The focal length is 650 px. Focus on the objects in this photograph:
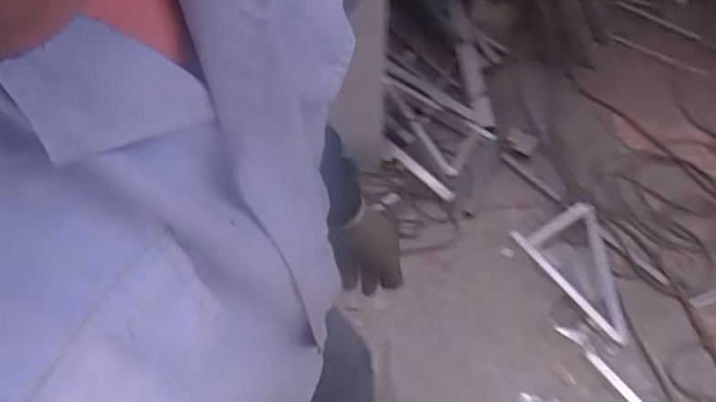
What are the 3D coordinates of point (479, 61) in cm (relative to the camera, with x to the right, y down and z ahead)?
(43.9, -50.2, 234.0)

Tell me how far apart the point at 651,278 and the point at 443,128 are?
777 millimetres

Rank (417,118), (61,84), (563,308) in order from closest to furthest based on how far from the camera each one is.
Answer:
(61,84) < (563,308) < (417,118)

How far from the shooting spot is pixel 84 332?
0.219m

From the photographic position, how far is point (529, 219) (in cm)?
193.4

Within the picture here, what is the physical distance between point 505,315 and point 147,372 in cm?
161.0

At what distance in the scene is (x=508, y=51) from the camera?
7.601ft

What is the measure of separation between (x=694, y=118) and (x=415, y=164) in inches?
43.31

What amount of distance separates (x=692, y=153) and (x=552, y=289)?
89.6 cm

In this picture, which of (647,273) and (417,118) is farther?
(417,118)

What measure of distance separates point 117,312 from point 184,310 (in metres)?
0.032

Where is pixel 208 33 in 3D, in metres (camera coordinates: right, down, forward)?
(-0.056, -0.063, 0.242)

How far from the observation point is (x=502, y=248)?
188.8 centimetres

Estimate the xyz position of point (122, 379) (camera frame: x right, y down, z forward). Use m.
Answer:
(-0.083, 0.063, 0.228)

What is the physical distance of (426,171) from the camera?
6.540 ft

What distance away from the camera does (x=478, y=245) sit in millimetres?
1887

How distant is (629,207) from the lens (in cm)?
206.4

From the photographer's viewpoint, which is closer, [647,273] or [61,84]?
[61,84]

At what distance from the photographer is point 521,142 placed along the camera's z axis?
7.030 ft

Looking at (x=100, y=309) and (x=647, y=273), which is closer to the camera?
(x=100, y=309)

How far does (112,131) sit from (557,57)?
233.0cm

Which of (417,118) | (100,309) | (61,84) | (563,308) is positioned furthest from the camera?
(417,118)

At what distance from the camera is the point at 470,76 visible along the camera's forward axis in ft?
7.536
